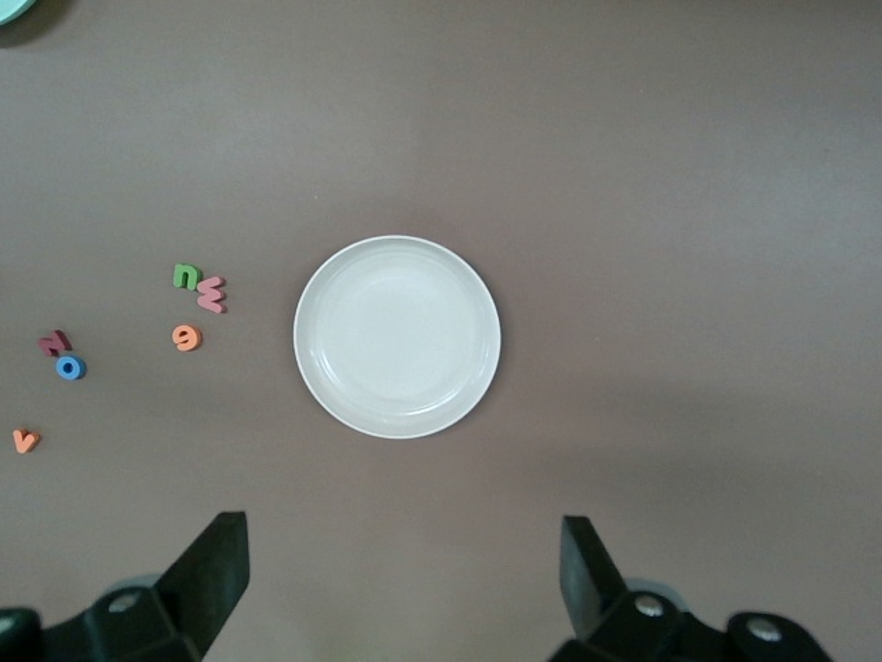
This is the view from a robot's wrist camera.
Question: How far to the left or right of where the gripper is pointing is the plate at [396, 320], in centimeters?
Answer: 3.4 centimeters to the left.

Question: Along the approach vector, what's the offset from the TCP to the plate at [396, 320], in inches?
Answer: 14.6 inches.

